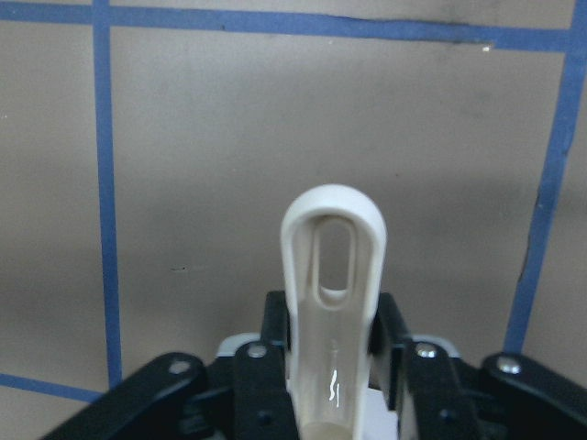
camera depth of the dustpan handle at pixel (333, 275) = 0.240 m
the dustpan handle at pixel (333, 275) → the point at (163, 319) length = 0.108 m
the point at (163, 319)/the point at (403, 159) farther from lens = The point at (163, 319)
lens-to-point at (564, 164) distance = 0.203 m
the point at (344, 258) range from camera = 0.236 m
lens-to-point at (29, 171) distance = 0.254 m
